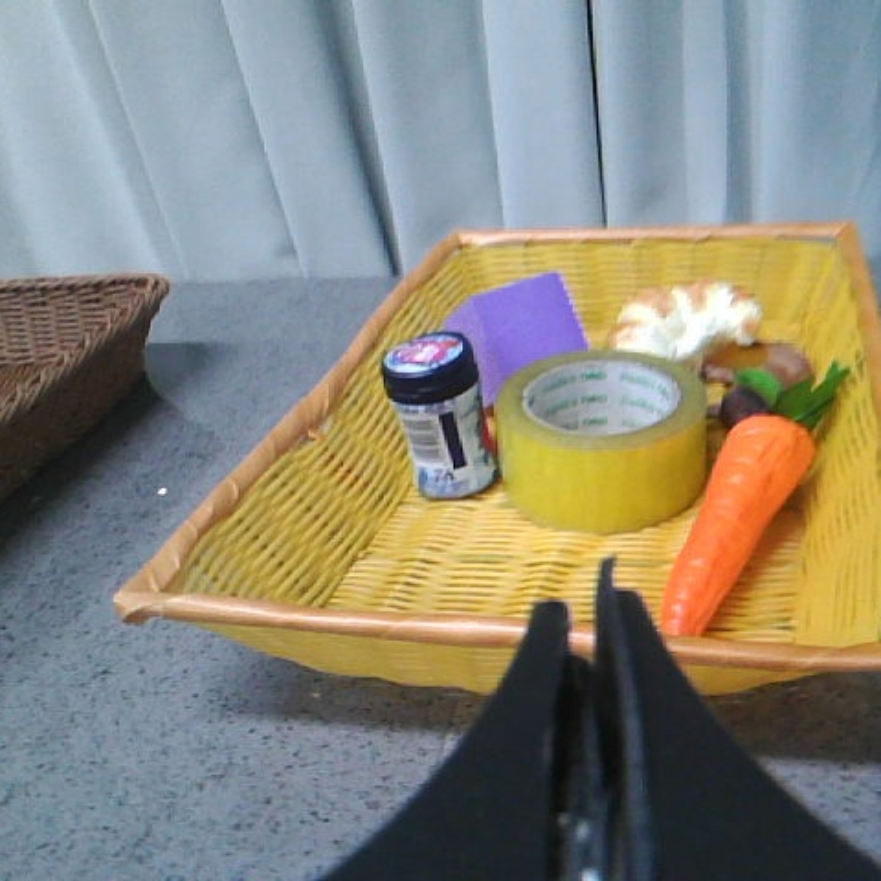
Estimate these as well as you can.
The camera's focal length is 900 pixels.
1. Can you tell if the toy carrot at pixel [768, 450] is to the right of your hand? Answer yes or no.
Yes
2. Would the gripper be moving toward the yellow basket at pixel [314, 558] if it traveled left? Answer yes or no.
Yes
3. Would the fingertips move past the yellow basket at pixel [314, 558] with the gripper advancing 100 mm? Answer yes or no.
No
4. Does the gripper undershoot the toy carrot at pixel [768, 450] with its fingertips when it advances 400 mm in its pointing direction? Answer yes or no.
No
